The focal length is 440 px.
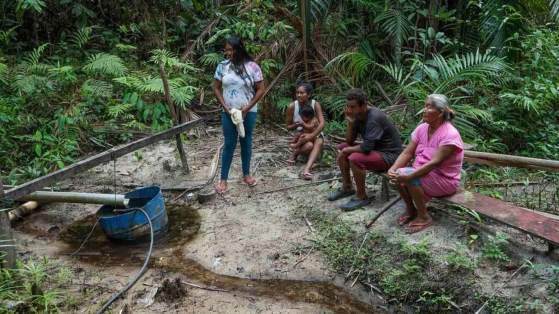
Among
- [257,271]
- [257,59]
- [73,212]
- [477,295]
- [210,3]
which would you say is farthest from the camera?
[210,3]

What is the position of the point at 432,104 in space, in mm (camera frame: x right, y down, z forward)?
(1300, -447, 3727)

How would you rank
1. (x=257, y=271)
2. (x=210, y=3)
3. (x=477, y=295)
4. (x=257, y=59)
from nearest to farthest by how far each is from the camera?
1. (x=477, y=295)
2. (x=257, y=271)
3. (x=257, y=59)
4. (x=210, y=3)

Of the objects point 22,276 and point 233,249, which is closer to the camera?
point 22,276

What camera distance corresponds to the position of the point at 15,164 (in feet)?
19.4

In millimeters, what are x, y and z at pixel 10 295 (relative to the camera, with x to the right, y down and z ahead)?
(-2033, 1047, 3320)

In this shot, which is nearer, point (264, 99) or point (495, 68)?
point (495, 68)

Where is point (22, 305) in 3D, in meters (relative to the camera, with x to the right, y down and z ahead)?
(-1.88, 1.09, 3.22)

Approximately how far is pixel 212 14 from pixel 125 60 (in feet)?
6.88

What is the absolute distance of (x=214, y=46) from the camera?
8.95 metres

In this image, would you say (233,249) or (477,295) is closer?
(477,295)

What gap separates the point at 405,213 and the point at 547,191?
1643 mm

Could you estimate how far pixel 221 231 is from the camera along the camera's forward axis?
15.2ft

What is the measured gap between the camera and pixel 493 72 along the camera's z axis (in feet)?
18.6

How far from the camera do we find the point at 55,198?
4.45 m

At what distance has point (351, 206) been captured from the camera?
4.57 m

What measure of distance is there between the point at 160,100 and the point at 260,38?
2.05m

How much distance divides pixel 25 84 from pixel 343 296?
596cm

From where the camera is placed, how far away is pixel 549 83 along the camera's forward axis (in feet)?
18.2

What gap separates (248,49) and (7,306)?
5.47m

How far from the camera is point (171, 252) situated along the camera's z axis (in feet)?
14.2

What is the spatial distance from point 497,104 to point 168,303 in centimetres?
484

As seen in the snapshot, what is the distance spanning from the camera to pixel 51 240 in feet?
15.0
